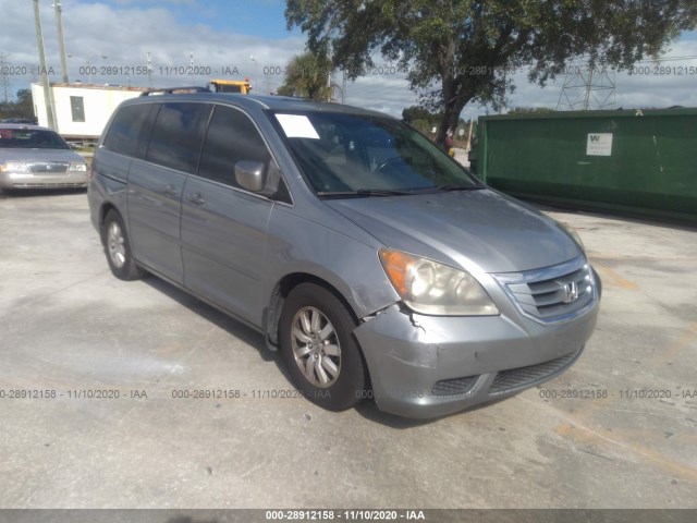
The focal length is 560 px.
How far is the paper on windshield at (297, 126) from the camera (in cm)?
376.0
